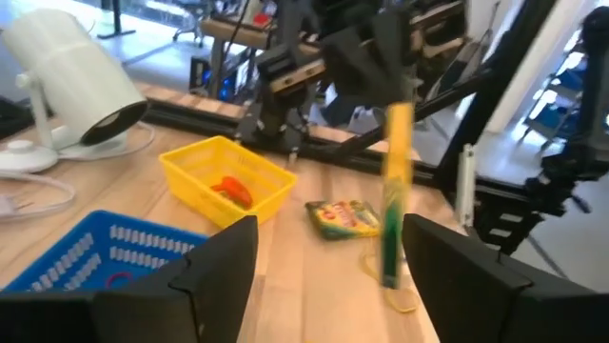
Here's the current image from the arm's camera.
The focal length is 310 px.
- Tell me the distance between the camera and the surface at 101,199. [millimetres] No need to be exact. Format: JSON
- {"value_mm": 383}
- Measure the straight-line distance from the surface at 563,239 to the surface at 522,187. [millimetres] No need to be exact. Format: JSON
- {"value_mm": 2112}
- Say whether the surface at 563,239 is located less than 1000 mm from the camera that shot this. Format: JSON
- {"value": false}
- Can you tell how far the surface at 225,95 is from the camera in millimetres? No need to be exact. Format: JSON
- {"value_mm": 2212}
